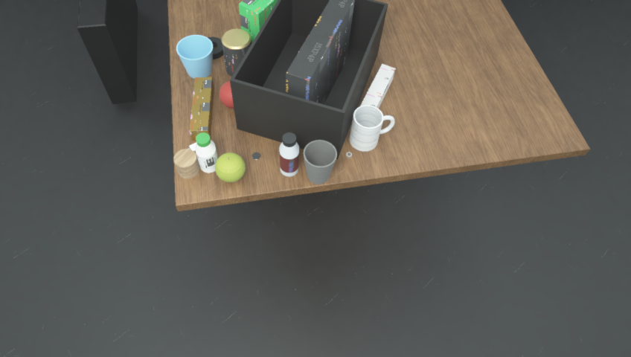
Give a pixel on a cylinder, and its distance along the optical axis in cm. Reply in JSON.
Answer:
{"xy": [187, 163], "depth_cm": 106.1}

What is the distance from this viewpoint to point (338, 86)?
1268 millimetres

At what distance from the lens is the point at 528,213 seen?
6.548 ft

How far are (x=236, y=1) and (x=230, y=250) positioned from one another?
0.912 meters

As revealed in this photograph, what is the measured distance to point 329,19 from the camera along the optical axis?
110.6 cm

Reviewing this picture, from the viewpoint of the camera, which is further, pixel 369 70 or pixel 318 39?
pixel 369 70

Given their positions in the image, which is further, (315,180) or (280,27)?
(280,27)

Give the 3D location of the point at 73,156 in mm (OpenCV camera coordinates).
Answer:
(-1034, -94, 2045)

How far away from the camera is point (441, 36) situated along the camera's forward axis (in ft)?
4.584

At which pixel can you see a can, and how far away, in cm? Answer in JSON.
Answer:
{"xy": [234, 48], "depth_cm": 117.9}

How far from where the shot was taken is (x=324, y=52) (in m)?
1.048

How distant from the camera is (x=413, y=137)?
1191 millimetres

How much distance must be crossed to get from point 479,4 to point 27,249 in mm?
1817

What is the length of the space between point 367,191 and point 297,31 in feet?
2.801

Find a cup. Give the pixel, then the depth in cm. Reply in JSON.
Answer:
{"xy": [319, 157], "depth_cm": 110.5}

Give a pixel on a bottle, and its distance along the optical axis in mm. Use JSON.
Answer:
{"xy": [289, 155], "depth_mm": 1042}

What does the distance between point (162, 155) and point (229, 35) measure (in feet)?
3.315

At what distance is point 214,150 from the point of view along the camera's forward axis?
106.2 centimetres

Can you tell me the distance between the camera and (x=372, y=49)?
3.813ft

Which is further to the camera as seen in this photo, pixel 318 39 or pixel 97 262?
pixel 97 262

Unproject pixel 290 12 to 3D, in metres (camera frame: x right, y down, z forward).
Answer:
(-0.067, -0.450, 1.297)
